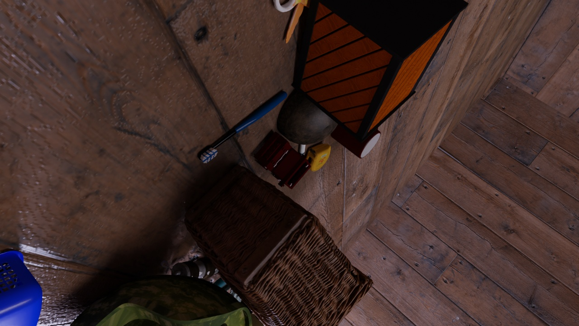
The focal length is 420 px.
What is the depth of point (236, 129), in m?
0.582
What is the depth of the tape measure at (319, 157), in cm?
90.0
